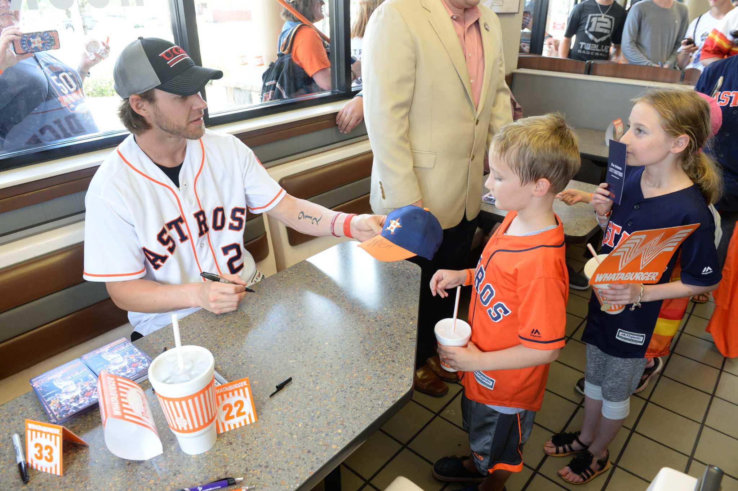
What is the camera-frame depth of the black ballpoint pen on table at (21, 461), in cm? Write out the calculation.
Edges: (14, 433), (26, 483)
Physical size parallel to the image plane: about 10.1 cm
Size in pixels = sqrt((26 - 14)^2 + (483 - 433)^2) = 51 px
Focal length: about 480 px
Distance = focal length * physical size / size in pixels = 480 * 10.1 / 51 = 95.1 cm
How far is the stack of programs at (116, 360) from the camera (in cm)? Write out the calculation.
Edges: (81, 356), (148, 368)
Physical size parallel to the image plane: about 16.9 cm
Size in pixels = sqrt((148 - 81)^2 + (368 - 356)^2) = 68 px
Distance = focal length * physical size / size in pixels = 480 * 16.9 / 68 = 119.3 cm
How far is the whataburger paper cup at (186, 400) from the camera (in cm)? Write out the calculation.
Edges: (184, 345), (188, 454)
Physical size parallel to the image plane: about 20.7 cm
Size in pixels = sqrt((188 - 184)^2 + (454 - 345)^2) = 109 px
Distance = focal length * physical size / size in pixels = 480 * 20.7 / 109 = 91.2 cm
